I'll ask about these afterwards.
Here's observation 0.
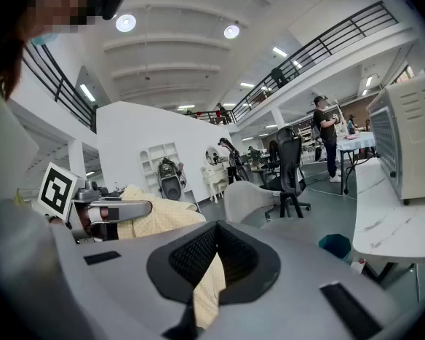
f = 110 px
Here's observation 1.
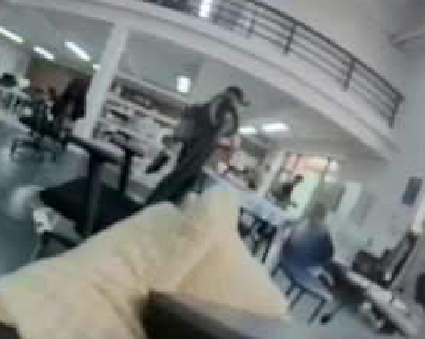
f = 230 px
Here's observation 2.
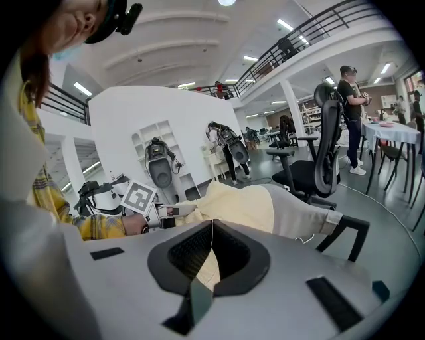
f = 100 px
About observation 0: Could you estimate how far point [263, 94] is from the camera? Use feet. 11.9 ft
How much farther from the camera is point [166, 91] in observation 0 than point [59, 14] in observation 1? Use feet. 5.6 ft
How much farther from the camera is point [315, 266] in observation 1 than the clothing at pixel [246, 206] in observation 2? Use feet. 5.4 ft
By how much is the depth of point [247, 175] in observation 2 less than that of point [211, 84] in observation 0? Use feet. 10.2 ft
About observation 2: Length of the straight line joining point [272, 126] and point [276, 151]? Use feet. 19.5 ft
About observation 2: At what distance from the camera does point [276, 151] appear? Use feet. 2.3 ft
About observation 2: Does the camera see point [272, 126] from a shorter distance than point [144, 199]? no
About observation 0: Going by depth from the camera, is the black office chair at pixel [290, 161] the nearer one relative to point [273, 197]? no
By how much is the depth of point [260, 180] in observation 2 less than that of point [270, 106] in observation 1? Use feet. 10.0 ft
